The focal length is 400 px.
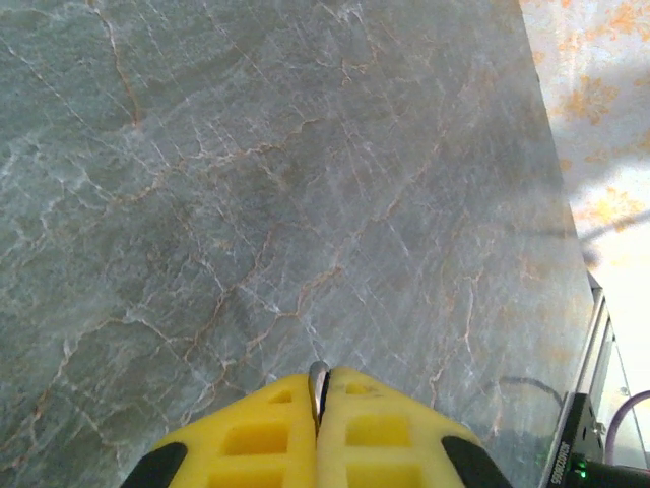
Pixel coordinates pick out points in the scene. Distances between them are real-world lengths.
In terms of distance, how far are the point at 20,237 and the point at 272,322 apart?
7.6 centimetres

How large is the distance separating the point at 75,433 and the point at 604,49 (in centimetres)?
59.8

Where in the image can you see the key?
[319, 378]

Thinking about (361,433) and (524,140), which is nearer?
(361,433)

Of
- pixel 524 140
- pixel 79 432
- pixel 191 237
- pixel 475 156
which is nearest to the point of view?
pixel 79 432

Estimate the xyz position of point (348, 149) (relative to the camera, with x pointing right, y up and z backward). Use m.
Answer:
(0.013, 0.043, -0.182)

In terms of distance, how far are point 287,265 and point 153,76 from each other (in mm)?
75

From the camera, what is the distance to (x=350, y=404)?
74 mm

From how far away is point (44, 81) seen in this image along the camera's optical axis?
0.322 feet

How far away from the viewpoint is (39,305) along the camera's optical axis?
3.58 inches

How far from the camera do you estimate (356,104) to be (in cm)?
19.2

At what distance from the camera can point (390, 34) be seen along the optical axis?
22.4 centimetres

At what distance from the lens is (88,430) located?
3.72 inches

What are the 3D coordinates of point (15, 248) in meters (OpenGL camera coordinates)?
(-0.069, -0.001, -0.089)

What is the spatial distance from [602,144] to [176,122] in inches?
21.37

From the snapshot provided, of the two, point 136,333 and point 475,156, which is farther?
point 475,156

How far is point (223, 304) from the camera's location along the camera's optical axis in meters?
0.12

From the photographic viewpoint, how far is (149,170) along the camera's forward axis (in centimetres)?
11.4
